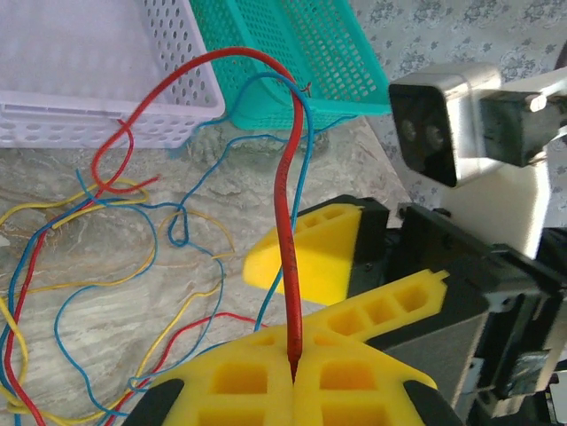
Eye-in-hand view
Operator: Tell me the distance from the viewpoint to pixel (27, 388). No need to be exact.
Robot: It's 9 in away.
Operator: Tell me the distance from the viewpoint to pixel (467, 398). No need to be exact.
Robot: It's 5 in away.
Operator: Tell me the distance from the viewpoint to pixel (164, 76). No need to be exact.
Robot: It's 15 in away.
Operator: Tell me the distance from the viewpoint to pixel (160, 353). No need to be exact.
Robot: It's 11 in away.
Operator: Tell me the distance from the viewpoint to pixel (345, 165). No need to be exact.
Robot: It's 22 in away.
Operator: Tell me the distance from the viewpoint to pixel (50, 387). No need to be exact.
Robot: It's 9 in away.
